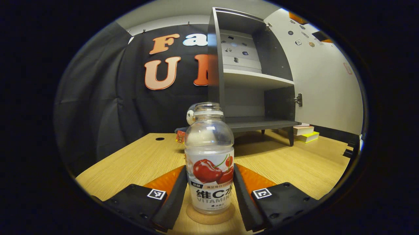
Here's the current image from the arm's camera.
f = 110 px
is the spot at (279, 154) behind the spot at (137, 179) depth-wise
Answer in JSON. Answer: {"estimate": true}
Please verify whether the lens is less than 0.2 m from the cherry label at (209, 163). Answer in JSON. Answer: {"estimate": true}
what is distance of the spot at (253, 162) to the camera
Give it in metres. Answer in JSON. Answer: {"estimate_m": 0.318}
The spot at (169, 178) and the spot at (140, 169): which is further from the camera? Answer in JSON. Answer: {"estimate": "spot at (140, 169)"}
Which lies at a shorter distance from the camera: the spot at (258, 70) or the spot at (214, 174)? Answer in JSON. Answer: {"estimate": "spot at (214, 174)"}
